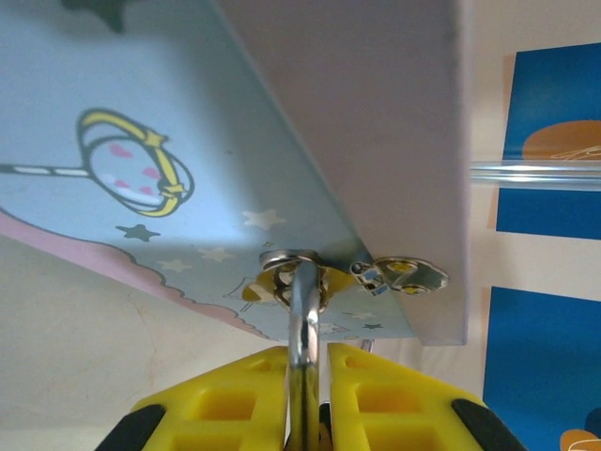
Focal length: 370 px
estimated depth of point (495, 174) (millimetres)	731
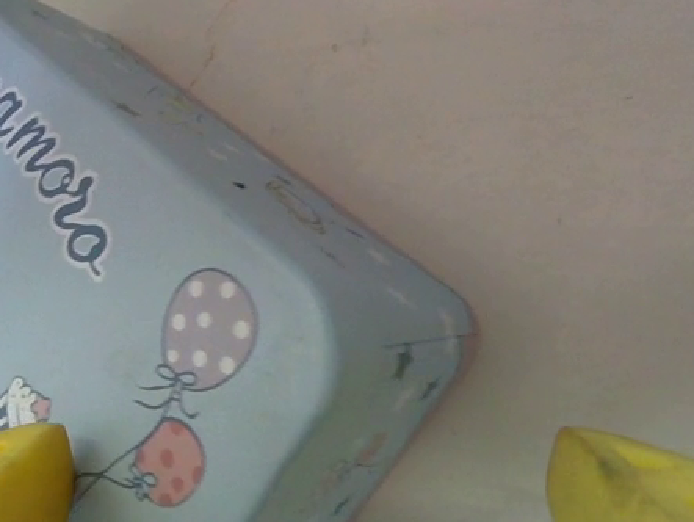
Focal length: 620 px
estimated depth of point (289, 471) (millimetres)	82
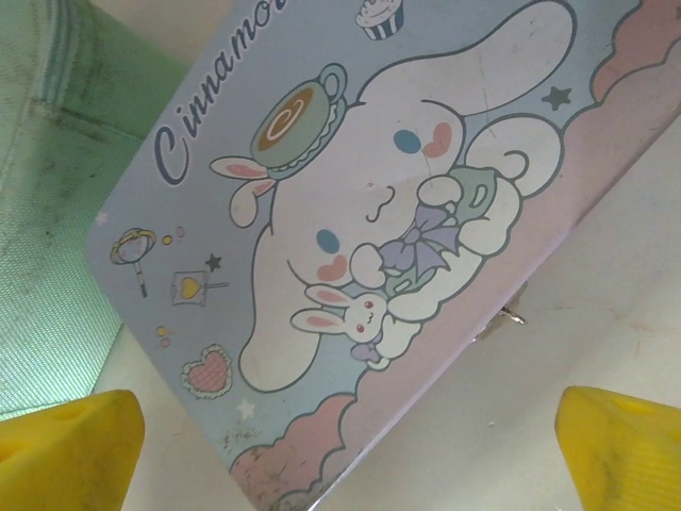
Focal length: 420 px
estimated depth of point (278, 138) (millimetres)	129
